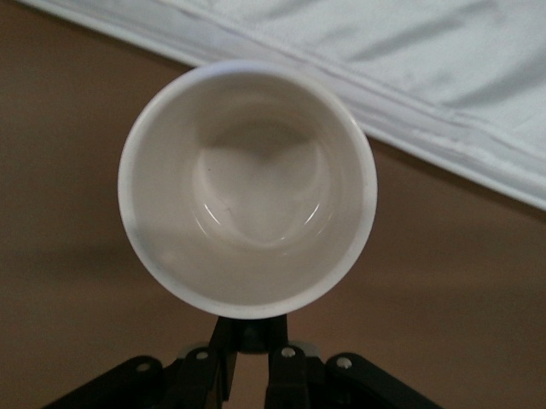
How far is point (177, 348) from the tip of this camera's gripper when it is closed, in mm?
168

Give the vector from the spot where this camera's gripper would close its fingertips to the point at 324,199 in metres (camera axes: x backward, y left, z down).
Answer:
(-0.025, -0.039, -0.063)

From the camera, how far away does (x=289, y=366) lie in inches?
4.30

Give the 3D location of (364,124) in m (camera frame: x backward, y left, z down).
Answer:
(-0.268, -0.073, -0.066)

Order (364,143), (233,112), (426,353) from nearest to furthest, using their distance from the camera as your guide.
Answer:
(364,143) → (233,112) → (426,353)

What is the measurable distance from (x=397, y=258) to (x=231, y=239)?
15.7 centimetres

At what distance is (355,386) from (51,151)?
0.309 meters

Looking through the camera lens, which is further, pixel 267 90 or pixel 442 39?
pixel 442 39

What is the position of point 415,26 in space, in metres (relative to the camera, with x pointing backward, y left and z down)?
(-0.262, -0.112, -0.144)

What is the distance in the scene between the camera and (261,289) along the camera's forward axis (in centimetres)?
14.5

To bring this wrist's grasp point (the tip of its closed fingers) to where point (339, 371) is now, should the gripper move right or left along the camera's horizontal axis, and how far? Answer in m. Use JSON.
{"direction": "right", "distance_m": 0.031}

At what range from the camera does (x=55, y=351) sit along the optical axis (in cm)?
30.5

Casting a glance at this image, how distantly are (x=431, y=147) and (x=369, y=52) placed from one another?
0.301 feet

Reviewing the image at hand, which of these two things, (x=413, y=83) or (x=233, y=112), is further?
(x=413, y=83)

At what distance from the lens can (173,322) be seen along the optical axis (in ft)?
0.965

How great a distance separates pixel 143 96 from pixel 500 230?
31.8 centimetres

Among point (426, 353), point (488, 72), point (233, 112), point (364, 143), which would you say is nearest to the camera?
point (364, 143)

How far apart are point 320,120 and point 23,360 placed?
0.353m

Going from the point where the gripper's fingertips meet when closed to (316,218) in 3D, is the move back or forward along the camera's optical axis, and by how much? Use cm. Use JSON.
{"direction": "forward", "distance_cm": 2.6}

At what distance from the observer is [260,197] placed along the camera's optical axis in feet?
0.644

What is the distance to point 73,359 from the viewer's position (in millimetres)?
304

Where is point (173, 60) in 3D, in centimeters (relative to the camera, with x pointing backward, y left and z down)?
(-27.4, 8.5, -12.1)

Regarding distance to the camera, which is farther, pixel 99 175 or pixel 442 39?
pixel 99 175

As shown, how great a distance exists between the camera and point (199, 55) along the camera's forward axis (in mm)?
271

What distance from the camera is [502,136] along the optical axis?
262mm

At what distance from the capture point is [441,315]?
279 millimetres

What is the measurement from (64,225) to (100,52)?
154 mm
